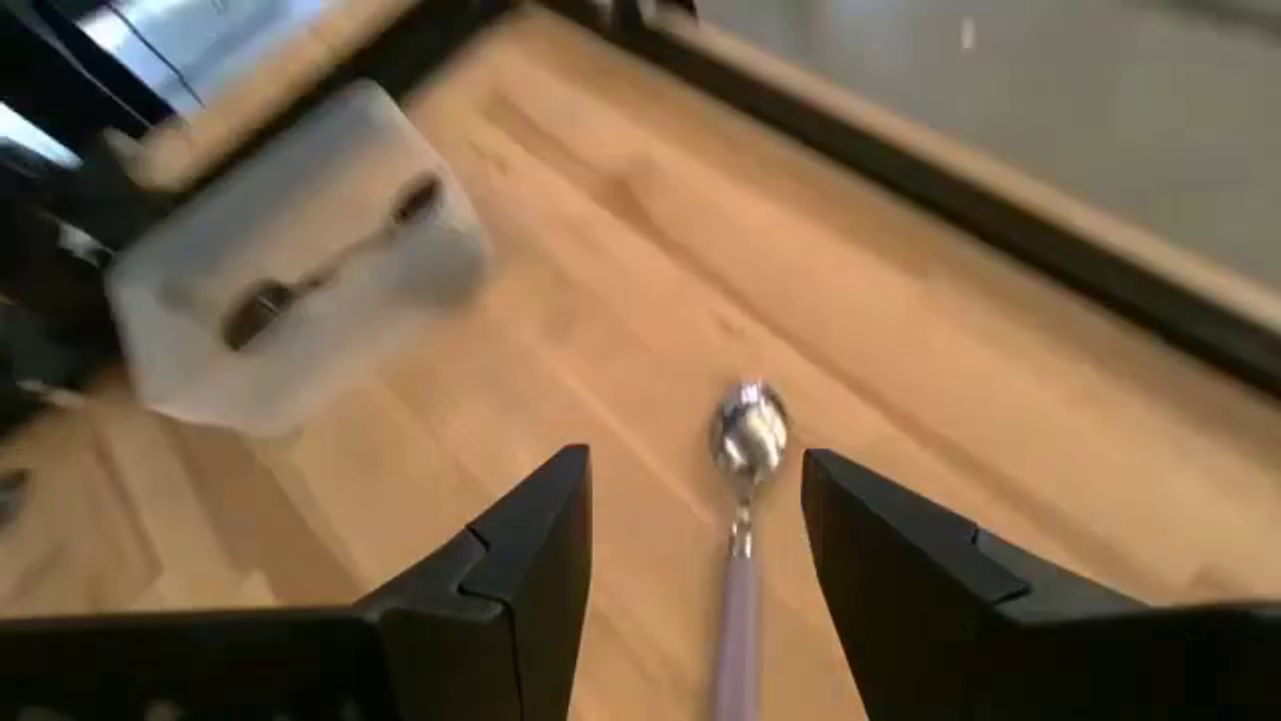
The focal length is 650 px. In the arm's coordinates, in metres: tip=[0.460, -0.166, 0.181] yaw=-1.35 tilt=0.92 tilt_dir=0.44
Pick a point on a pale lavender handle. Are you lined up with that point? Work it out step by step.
Pale lavender handle: at (741, 613)
Where the gripper would land if lowered vertically: (804, 625)
Error right in the picture ≈ -0.024 m
Error up in the picture ≈ 0.005 m
Picture right, in the arm's axes = (cos(yaw), sin(yaw)) = (cos(-1.35), sin(-1.35)) = (0.219, -0.976)
Picture up, in the arm's axes = (-sin(yaw), cos(yaw)) = (0.976, 0.219)
Move = error right × picture right + error up × picture up = -0.024 × (0.219, -0.976) + 0.005 × (0.976, 0.219) = (0.000, 0.025) m
New position = tip + move = (0.460, -0.166) + (0.000, 0.025) = (0.460, -0.141) m
Length of the move = √(0.000² + 0.025²) = 0.025 m
Lined up (within 0.02 m)? 0.025 ≥ 0.02, so no
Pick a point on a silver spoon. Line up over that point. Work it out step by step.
Silver spoon: at (749, 421)
Where the gripper would land if lowered vertically: (804, 625)
Error right in the picture ≈ -0.014 m
Error up in the picture ≈ 0.087 m
Picture right, in the arm's axes = (cos(yaw), sin(yaw)) = (cos(-1.35), sin(-1.35)) = (0.219, -0.976)
Picture up, in the arm's axes = (-sin(yaw), cos(yaw)) = (0.976, 0.219)
Move = error right × picture right + error up × picture up = -0.014 × (0.219, -0.976) + 0.087 × (0.976, 0.219) = (0.082, 0.033) m
New position = tip + move = (0.460, -0.166) + (0.082, 0.033) = (0.542, -0.133) m
Length of the move = √(0.082² + 0.033²) = 0.088 m
Lined up before moving (within 0.02 m)? 0.088 ≥ 0.02, so no
